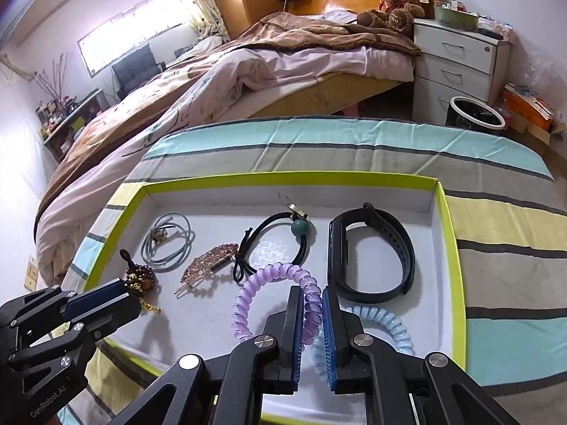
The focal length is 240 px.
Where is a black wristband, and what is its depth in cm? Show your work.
Position in the image: (380, 220)
Endpoints: (328, 252), (414, 254)
Apparent size = √((414 − 328)² + (254 − 252)²) = 86 px
Real size ≈ 5.3 cm
Depth = focal length × real size / apparent size = 240 × 5.3 / 86 = 14.8 cm
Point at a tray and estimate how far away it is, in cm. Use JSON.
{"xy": [221, 206], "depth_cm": 20.5}
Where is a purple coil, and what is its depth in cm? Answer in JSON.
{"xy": [273, 271], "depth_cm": 13.5}
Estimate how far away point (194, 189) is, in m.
0.200
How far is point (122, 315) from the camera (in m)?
0.112
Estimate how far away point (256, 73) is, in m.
0.609
